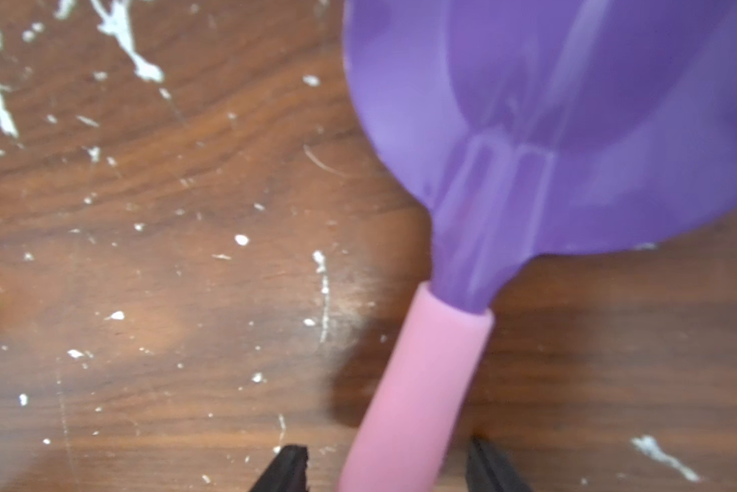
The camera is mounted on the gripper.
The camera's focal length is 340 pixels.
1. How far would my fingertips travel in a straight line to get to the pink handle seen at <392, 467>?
1.9 cm.
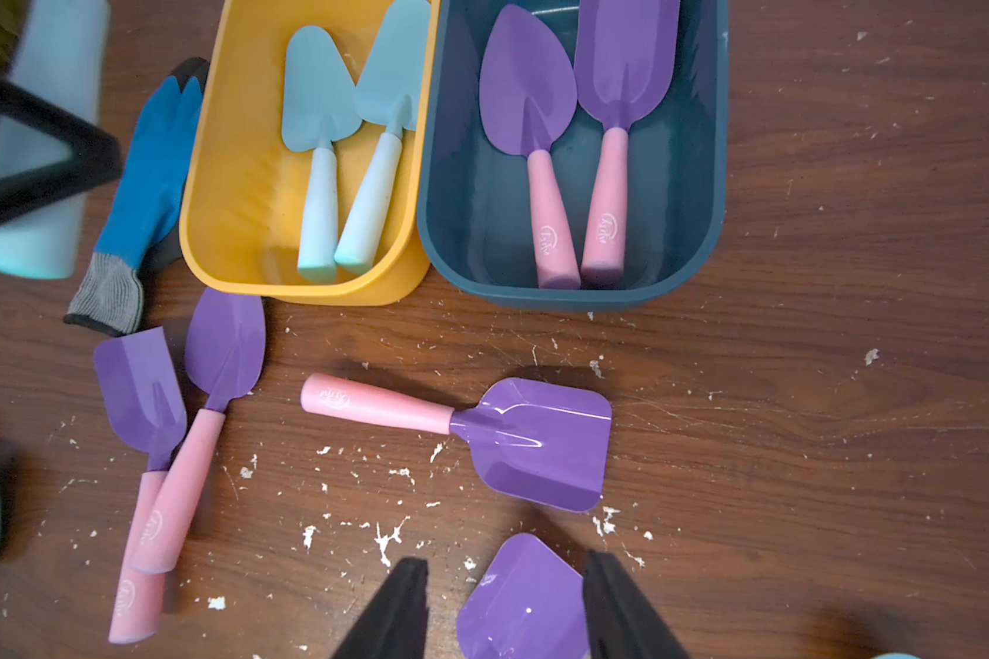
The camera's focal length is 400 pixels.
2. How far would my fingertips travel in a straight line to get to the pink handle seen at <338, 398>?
20.2 cm.
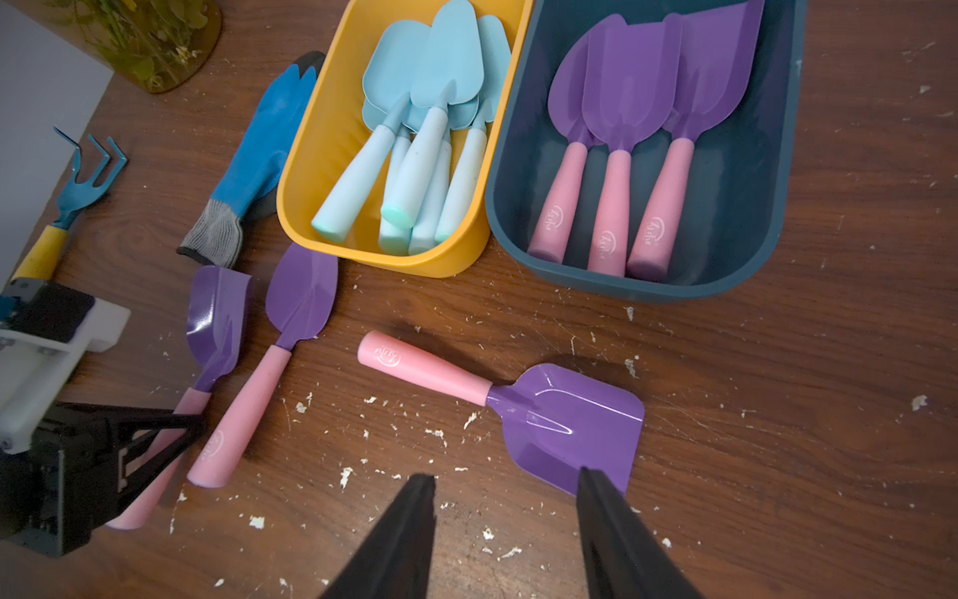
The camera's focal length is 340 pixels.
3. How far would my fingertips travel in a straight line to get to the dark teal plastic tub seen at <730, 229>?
23.3 cm.
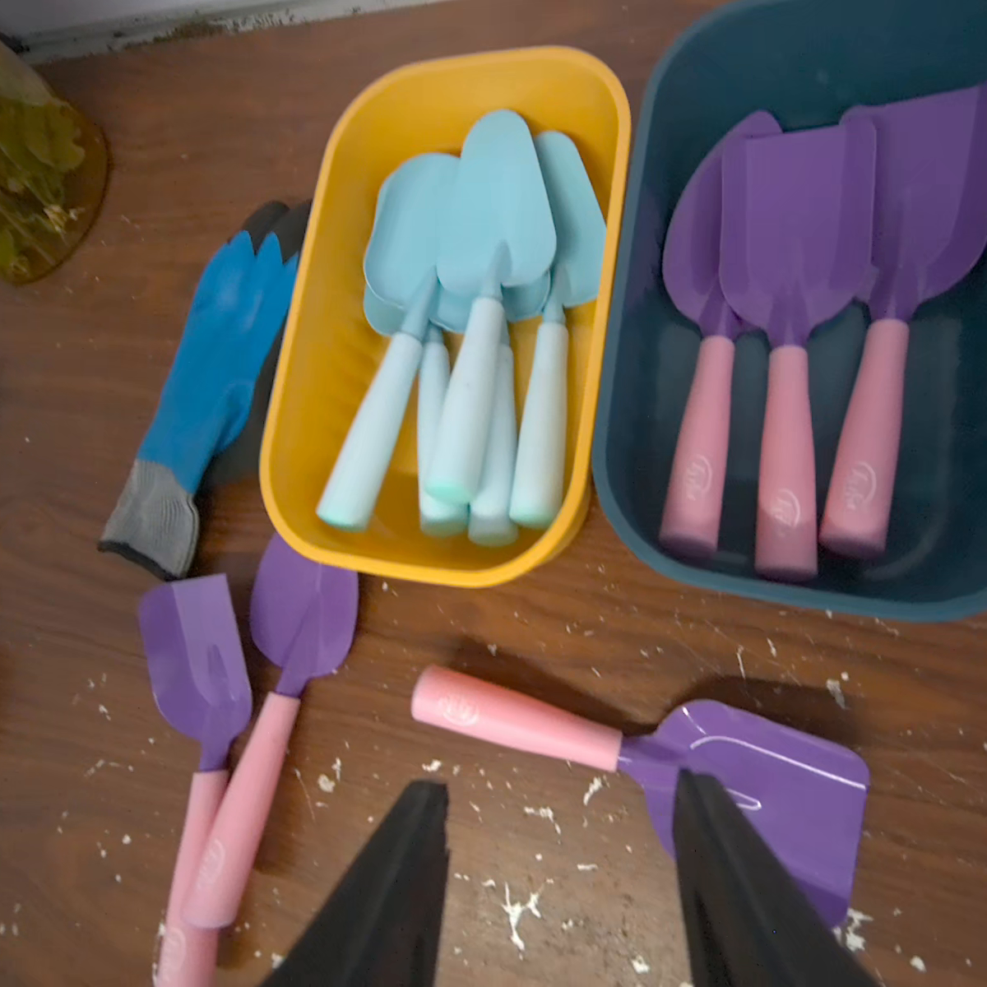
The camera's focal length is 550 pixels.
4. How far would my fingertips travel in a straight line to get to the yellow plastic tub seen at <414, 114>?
32.9 cm.
